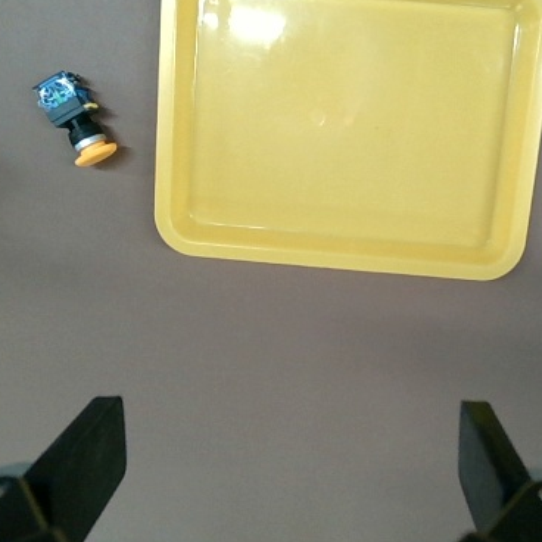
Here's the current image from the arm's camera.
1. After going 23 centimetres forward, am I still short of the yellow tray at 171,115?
Yes.
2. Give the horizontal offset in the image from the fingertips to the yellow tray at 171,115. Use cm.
Left 13 centimetres.
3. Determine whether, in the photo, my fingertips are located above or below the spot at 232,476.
Above.
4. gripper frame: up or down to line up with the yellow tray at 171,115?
Up.
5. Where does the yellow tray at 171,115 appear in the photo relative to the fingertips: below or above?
Above.
